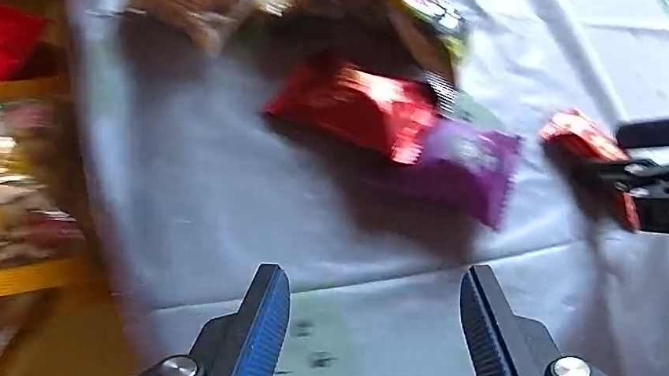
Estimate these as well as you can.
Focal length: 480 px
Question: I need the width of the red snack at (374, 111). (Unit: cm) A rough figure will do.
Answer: 3 cm.

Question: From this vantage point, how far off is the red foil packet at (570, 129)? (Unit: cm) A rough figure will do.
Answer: 27 cm.

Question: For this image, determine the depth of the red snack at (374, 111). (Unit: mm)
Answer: 217 mm.

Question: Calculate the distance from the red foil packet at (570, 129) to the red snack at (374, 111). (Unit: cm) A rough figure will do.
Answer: 13 cm.

